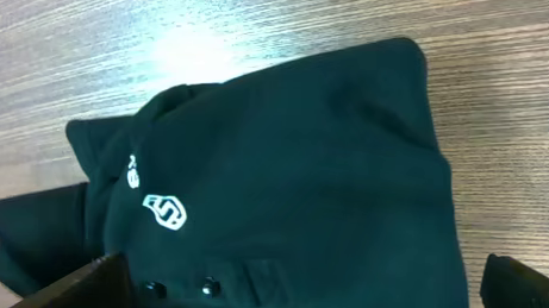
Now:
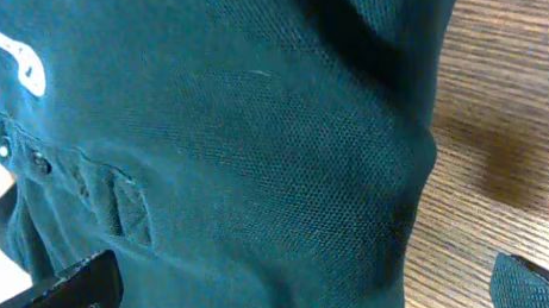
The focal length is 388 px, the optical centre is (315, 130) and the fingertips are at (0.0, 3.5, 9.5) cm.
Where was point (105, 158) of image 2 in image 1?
[239, 254]
